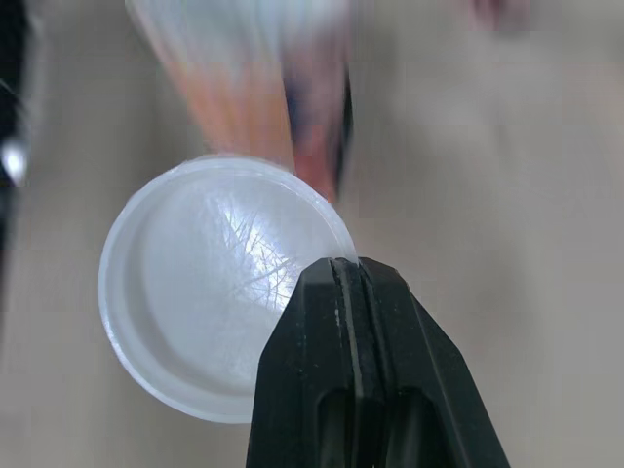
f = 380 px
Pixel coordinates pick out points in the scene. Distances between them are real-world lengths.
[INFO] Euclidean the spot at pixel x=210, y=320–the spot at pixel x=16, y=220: 198 millimetres
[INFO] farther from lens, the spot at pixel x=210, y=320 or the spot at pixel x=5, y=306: The spot at pixel x=5, y=306
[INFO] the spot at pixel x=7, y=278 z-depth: 217 millimetres
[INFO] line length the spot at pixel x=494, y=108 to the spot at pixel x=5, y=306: 316 millimetres
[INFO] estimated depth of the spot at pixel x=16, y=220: 231 millimetres
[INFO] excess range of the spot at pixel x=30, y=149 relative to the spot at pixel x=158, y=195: 146 millimetres
